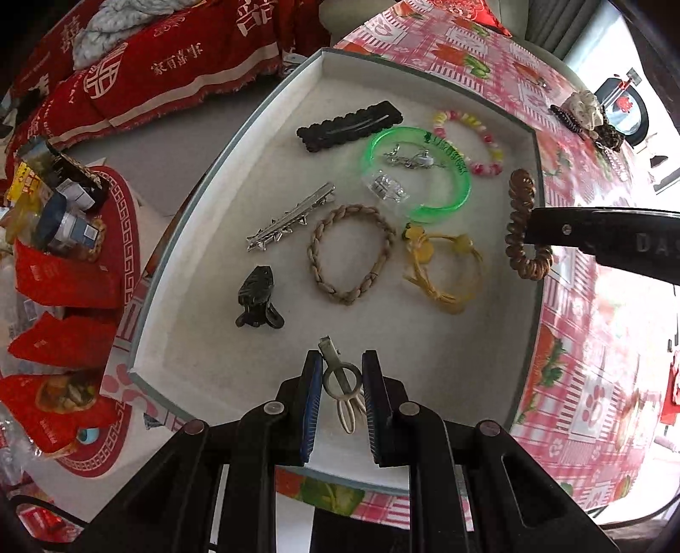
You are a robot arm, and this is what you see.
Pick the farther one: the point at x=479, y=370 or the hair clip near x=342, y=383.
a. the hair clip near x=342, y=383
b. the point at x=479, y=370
b
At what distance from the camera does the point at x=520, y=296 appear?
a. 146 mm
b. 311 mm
a
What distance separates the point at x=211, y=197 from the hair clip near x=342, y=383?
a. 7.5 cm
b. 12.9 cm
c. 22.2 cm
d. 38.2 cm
b
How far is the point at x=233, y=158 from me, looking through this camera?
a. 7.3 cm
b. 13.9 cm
b
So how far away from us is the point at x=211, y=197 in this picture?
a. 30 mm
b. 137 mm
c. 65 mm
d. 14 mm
b
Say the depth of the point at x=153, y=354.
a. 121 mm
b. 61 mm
a
